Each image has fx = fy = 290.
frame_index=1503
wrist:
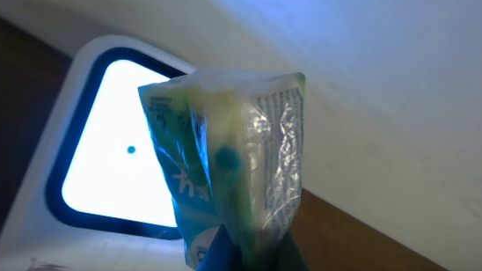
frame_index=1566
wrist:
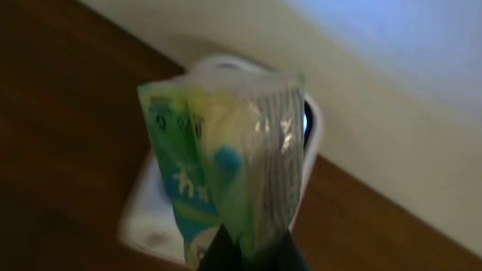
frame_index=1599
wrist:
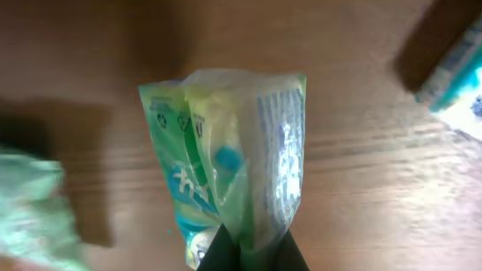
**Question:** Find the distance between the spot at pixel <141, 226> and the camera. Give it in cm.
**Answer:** 23.2 cm

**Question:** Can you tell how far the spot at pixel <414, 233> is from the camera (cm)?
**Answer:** 19.4 cm

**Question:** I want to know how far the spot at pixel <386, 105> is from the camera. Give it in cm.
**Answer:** 15.6 cm

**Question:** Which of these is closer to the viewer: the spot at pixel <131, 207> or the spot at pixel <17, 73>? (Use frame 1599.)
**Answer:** The spot at pixel <17, 73>

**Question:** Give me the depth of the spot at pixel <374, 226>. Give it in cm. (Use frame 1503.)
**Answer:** 38.0 cm

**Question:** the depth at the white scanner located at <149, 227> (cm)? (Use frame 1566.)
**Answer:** 15.6 cm

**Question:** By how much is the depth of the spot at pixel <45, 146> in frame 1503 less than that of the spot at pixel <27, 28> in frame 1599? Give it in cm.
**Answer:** 4.8 cm

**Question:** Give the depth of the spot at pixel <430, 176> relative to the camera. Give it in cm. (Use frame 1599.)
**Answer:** 17.2 cm

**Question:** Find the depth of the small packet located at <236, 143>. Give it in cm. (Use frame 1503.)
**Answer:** 6.4 cm

